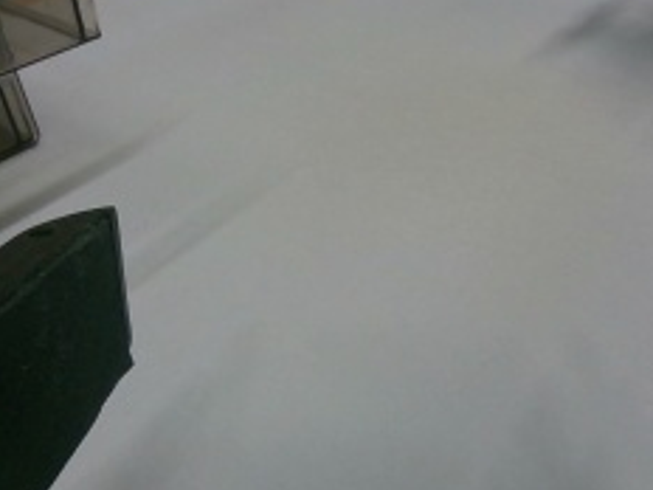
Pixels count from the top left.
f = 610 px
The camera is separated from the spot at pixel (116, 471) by 16 centimetres.
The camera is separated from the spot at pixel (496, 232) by 23 centimetres.
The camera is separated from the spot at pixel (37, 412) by 7 centimetres.
